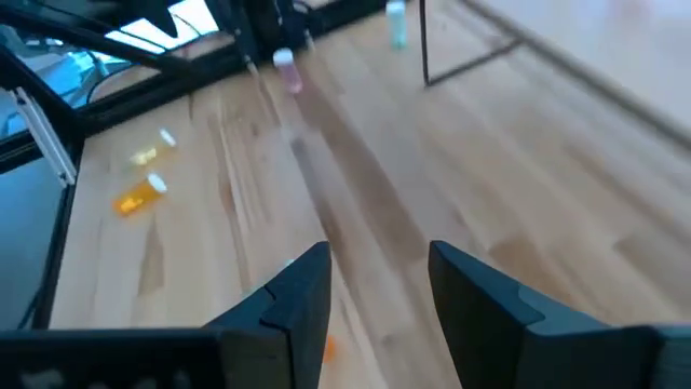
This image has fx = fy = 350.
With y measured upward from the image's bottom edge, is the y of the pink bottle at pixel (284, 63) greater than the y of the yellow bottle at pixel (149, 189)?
yes

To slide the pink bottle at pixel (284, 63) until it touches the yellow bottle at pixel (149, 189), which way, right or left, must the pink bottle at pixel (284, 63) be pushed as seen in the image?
left

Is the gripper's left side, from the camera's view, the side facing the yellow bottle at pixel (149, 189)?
yes

